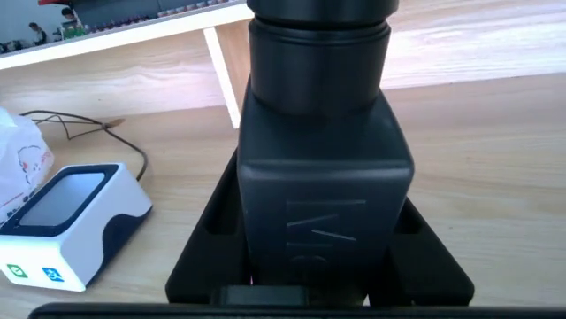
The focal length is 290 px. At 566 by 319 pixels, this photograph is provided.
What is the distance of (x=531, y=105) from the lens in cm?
34.9

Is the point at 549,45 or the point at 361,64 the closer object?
the point at 361,64

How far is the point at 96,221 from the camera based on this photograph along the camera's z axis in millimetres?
263

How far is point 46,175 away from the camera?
0.47 m

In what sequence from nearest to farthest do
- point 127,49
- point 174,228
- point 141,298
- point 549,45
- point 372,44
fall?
point 372,44 → point 141,298 → point 174,228 → point 549,45 → point 127,49

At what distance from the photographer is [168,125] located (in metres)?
0.54

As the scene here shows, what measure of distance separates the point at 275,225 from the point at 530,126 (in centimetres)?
37.9

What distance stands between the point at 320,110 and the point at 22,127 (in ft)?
1.82

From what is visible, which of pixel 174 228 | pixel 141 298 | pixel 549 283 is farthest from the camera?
pixel 174 228

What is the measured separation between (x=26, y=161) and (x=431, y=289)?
1.758 ft

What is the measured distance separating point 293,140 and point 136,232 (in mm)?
307

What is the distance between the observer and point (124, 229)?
0.963 feet

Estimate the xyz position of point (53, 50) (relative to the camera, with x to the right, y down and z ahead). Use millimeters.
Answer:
(-370, -178, 461)

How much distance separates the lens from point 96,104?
2.109ft

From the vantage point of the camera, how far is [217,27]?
15.40 inches

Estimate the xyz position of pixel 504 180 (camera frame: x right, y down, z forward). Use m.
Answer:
(0.203, 0.018, 0.265)

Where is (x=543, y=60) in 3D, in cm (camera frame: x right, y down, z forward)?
(34.9, -13.4, 38.7)

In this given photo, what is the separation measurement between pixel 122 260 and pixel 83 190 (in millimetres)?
78

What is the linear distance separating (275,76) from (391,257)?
53mm

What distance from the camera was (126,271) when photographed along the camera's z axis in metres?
0.27

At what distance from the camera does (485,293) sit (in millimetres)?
189

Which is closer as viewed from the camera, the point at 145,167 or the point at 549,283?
the point at 549,283

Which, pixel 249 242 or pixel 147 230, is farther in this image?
pixel 147 230
